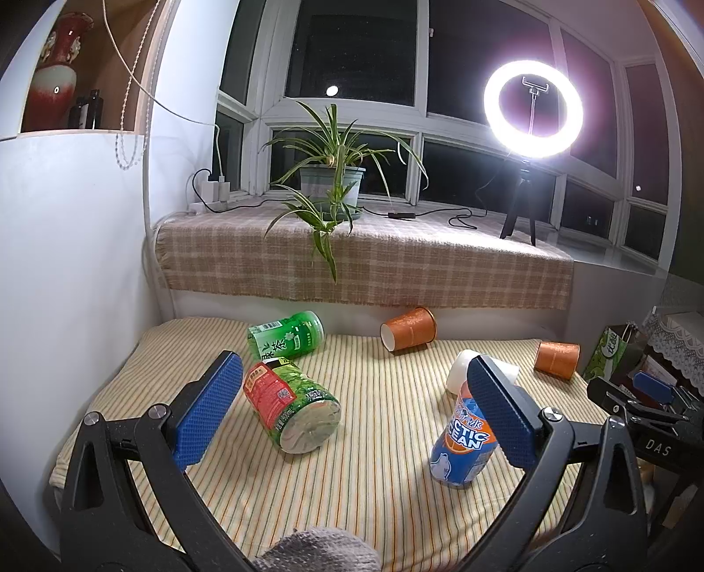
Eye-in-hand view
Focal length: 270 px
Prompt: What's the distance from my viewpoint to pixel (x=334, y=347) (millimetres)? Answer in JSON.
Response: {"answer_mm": 464}

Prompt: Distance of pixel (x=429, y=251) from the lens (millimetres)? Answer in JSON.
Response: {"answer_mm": 467}

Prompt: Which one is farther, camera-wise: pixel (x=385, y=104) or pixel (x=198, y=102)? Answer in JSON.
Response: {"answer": "pixel (x=385, y=104)"}

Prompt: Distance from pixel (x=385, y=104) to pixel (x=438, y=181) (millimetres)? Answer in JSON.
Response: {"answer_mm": 438}

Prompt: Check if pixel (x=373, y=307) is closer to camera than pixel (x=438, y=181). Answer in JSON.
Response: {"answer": true}

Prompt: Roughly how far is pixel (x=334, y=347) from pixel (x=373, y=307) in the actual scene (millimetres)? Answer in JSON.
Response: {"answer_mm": 108}

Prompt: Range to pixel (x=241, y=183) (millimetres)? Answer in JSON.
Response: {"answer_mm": 1066}

